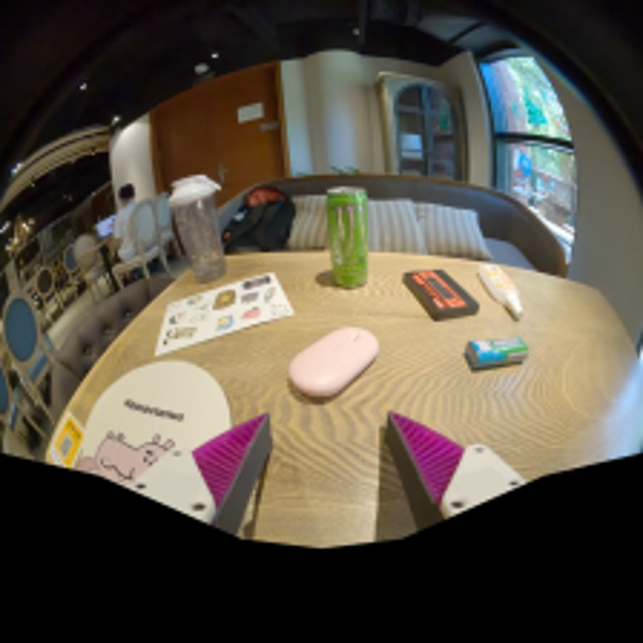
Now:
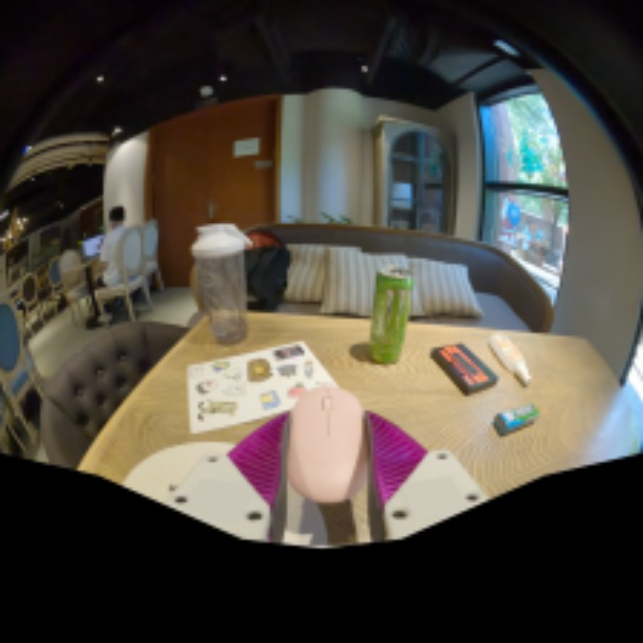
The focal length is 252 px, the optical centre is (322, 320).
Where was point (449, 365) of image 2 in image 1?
[419, 288]
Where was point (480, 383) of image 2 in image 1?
[454, 308]
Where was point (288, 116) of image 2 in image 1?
[288, 79]
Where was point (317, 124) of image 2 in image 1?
[318, 85]
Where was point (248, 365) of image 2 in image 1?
[217, 297]
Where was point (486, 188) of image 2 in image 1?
[496, 138]
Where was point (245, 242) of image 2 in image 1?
[215, 188]
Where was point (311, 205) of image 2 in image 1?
[320, 160]
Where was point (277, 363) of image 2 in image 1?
[242, 292]
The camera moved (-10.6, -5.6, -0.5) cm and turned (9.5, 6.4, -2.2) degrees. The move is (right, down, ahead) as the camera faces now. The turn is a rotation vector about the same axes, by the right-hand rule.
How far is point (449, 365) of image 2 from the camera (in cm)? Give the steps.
In image 1: (419, 288)
Lens distortion: too large to triangulate
Estimated depth: about 37.4 cm
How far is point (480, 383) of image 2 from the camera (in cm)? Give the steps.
In image 1: (454, 308)
Lens distortion: too large to triangulate
Estimated depth: about 32.7 cm
